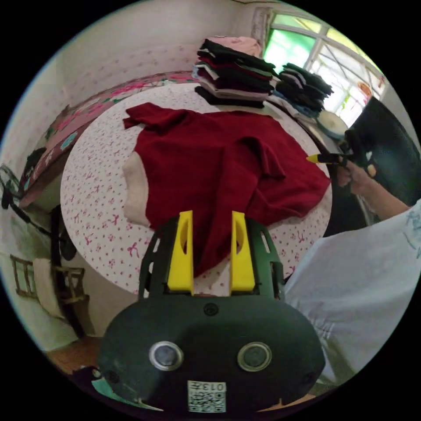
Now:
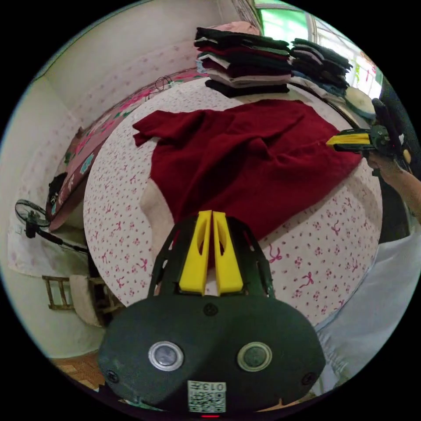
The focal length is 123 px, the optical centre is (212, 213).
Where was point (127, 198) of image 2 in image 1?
[109, 167]
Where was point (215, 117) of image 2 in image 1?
[195, 117]
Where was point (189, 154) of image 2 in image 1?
[169, 139]
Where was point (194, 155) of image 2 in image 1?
[172, 140]
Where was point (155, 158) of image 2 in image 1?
[141, 138]
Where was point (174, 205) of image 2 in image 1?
[150, 173]
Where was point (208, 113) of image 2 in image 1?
[190, 113]
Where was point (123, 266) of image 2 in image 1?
[94, 223]
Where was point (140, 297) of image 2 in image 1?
[105, 252]
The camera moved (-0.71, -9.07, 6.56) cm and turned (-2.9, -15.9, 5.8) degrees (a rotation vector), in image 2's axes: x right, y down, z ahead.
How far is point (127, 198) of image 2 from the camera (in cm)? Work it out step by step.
In image 1: (109, 167)
Lens distortion: too large to triangulate
Estimated depth ≈ 30.2 cm
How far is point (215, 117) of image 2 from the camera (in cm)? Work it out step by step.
In image 1: (195, 117)
Lens distortion: too large to triangulate
Estimated depth ≈ 31.2 cm
